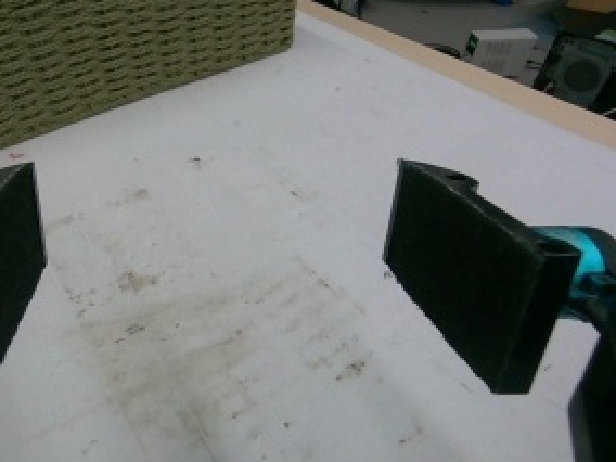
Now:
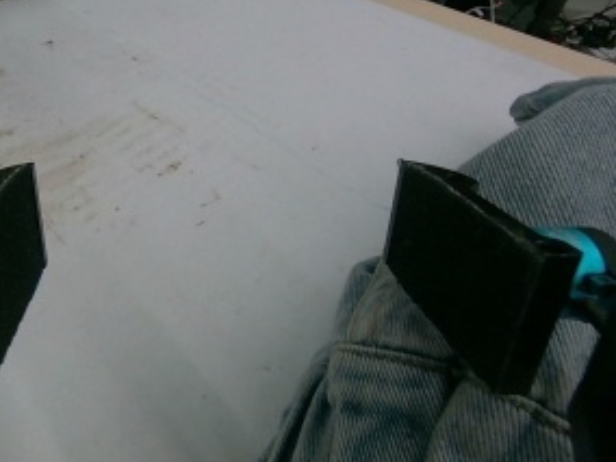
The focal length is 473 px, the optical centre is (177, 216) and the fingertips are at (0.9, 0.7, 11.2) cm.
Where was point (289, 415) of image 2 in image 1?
out of view
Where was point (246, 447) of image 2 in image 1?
out of view
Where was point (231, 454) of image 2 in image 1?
out of view
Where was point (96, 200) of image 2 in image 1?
[260, 406]
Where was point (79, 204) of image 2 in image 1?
[238, 410]
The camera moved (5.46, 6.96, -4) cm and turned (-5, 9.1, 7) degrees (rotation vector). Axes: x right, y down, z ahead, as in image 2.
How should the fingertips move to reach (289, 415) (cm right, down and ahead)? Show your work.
Match in image 1: out of view, so can't triangulate
Depth by eye ≈ 15.9 cm
Right of the camera = (x − centre x) × depth / focal length = (289 − 177) × 15.9 / 473 = 3.8 cm
Down from the camera = (y − centre y) × depth / focal length = (415 − 216) × 15.9 / 473 = 6.7 cm
From the fingertips = (right, down, depth) − fingertips = (3.8, 6.7, 15.9) − (0.9, 0.7, 11.2) = (2.9, 6.0, 4.7) cm
Would closing now pinch that exact spot? no
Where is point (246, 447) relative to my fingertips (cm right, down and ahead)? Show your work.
Match in image 1: out of view, so can't triangulate
Depth by eye ≈ 16.9 cm
Right of the camera = (x − centre x) × depth / focal length = (246 − 177) × 16.9 / 473 = 2.5 cm
Down from the camera = (y − centre y) × depth / focal length = (447 − 216) × 16.9 / 473 = 8.3 cm
From the fingertips = (right, down, depth) − fingertips = (2.5, 8.3, 16.9) − (0.9, 0.7, 11.2) = (1.6, 7.6, 5.7) cm
Would closing now pinch that exact spot? no
